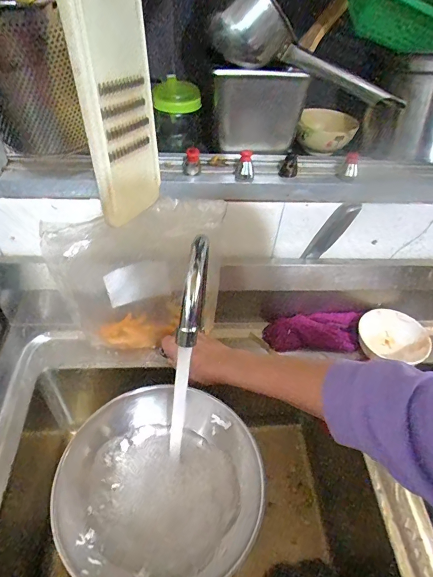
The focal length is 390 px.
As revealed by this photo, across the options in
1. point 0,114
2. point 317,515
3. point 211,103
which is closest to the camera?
point 0,114

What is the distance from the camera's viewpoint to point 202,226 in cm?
49.7

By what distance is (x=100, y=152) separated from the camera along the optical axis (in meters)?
0.361

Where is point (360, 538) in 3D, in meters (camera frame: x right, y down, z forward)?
(0.254, 0.444, 0.708)

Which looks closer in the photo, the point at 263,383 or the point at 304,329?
the point at 263,383

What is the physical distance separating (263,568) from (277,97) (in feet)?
2.498

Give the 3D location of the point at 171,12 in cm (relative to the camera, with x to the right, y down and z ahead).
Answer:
(-6.4, -39.9, 54.6)

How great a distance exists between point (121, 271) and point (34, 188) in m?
0.168

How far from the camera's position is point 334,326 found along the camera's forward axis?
0.700m

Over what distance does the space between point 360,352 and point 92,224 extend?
1.632 ft

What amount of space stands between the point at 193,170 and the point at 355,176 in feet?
0.799

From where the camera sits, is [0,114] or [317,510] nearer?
[0,114]

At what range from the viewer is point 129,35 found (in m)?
0.364

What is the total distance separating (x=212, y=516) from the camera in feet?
1.395

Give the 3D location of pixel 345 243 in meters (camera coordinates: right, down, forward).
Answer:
(0.214, -0.075, 0.647)

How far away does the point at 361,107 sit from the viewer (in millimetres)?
548

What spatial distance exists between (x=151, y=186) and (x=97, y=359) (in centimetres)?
35.7

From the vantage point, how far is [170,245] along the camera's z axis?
0.526 m

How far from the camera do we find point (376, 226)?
63.0cm

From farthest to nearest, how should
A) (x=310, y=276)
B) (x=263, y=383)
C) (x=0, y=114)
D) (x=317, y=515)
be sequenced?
1. (x=317, y=515)
2. (x=310, y=276)
3. (x=263, y=383)
4. (x=0, y=114)

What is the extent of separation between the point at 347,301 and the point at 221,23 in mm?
472

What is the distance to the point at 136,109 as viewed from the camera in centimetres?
40.4

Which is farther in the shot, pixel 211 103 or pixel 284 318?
pixel 284 318
